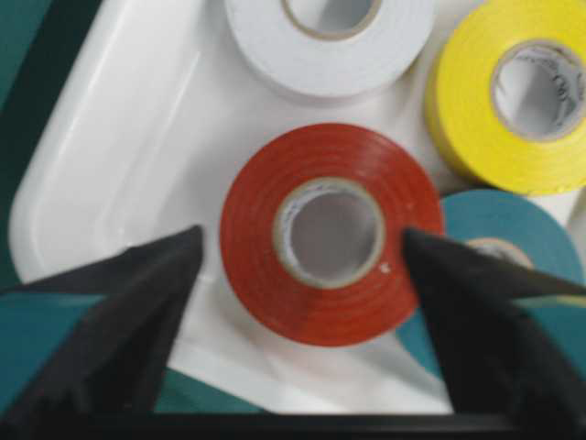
Is the surface at (x=138, y=338) farther from the camera than the surface at (x=214, y=60), or is it the other way around? Use a full sentence.
As for the surface at (x=138, y=338) and the surface at (x=214, y=60), the farther away is the surface at (x=214, y=60).
Is the surface at (x=510, y=322) farther from the camera than the surface at (x=135, y=120), or is it the other way around? Use a full sentence.
As for the surface at (x=510, y=322) and the surface at (x=135, y=120), the farther away is the surface at (x=135, y=120).
Is the surface at (x=443, y=151) farther from the camera than the surface at (x=440, y=266), or is it the other way around? Use a full sentence.
As for the surface at (x=443, y=151) and the surface at (x=440, y=266), the farther away is the surface at (x=443, y=151).
What's the camera's distance to the surface at (x=67, y=268)? Report lengths in inches. Round it. Use a full sentence.
Measured from the camera, the surface at (x=67, y=268) is 8 in away.
Work out how far the surface at (x=138, y=338) is from the surface at (x=510, y=322). Report lengths in inches. Round it. Reply in plain English.
Straight-line distance, the surface at (x=138, y=338) to the surface at (x=510, y=322): 3 in.
Please give distance of the surface at (x=440, y=266) from the surface at (x=67, y=268). Report lengths in inches. Round it. Use a full sentence.
A string stretched from the surface at (x=440, y=266) to the surface at (x=67, y=268) would measure 5 in.
